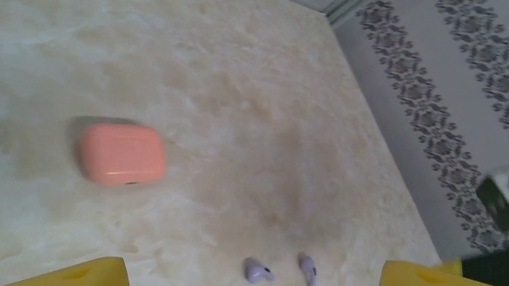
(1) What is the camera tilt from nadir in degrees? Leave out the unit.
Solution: 52
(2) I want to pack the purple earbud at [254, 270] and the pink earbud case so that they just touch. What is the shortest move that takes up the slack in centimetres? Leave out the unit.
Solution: 10.7
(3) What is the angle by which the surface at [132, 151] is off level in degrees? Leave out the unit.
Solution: 3
